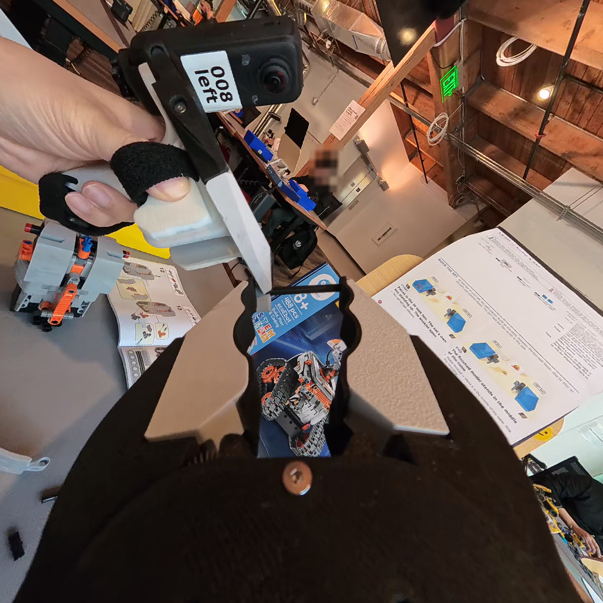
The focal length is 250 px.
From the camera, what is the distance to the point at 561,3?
7.150ft

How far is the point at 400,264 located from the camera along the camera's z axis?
18.43 inches

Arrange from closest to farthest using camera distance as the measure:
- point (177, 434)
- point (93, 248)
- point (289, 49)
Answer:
point (177, 434), point (289, 49), point (93, 248)

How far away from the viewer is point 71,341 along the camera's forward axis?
0.28m

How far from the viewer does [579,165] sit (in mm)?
2932

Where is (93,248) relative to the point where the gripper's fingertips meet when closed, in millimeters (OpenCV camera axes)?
(-204, -39, 97)

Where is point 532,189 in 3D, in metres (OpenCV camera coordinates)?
(3.137, -1.516, 3.435)

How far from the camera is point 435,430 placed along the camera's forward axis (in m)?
0.06

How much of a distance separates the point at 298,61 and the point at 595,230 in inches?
182.15

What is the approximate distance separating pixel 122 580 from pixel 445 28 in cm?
438.3

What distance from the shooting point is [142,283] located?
1.340 feet

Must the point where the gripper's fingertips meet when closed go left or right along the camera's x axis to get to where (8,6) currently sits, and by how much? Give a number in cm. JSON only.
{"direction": "left", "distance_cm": 163.6}

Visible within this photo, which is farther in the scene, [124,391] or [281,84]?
[124,391]

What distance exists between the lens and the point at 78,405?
250 millimetres

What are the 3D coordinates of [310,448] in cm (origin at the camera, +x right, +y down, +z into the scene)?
(1.2, 19.1, 32.9)

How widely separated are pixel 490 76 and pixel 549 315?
4.81m

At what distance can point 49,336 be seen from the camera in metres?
0.27

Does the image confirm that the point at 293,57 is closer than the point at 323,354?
Yes

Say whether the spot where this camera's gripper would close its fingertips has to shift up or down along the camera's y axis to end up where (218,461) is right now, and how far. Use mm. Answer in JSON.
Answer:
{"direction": "down", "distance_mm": 47}

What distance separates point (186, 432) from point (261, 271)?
9.0 cm

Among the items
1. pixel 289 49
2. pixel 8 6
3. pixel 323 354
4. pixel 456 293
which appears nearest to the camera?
pixel 289 49

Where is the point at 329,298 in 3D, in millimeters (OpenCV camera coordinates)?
(44, -5, 394)

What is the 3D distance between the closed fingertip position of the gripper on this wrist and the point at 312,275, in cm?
26.5

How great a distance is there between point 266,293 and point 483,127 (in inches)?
233.64

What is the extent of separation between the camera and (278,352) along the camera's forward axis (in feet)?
1.25

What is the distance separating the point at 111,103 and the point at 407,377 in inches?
8.11

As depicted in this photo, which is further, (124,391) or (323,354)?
(323,354)
